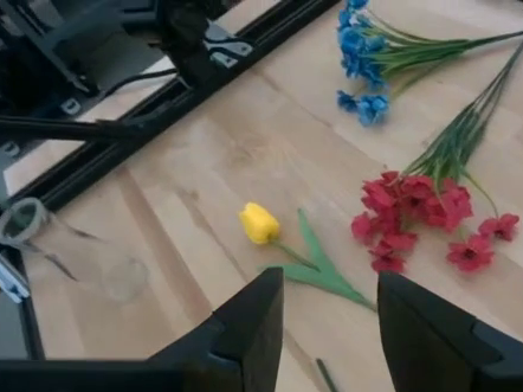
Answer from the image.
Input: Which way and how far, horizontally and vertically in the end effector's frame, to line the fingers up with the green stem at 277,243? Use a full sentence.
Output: The in-plane displacement from the gripper axis to the green stem at 277,243 amounts to 0.031 meters left and 0.113 meters down.
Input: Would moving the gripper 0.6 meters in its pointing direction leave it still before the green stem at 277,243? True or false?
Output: False.
